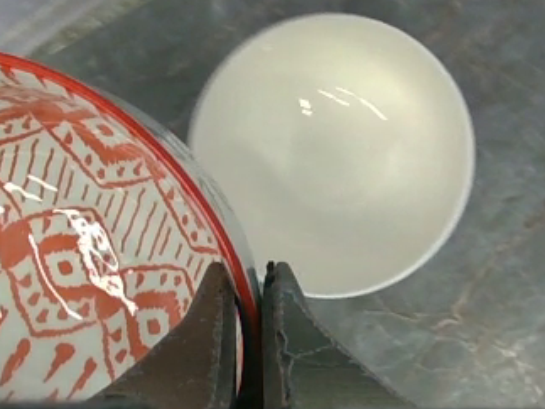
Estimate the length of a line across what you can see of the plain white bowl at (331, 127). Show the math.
Actual span ≈ 11.6 cm
Opposite edges: (271, 28), (413, 270)
Apparent span = √((413 − 271)² + (270 − 28)²) = 281 px
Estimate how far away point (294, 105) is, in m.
0.303
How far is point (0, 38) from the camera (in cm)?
37.0
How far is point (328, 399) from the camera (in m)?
0.076
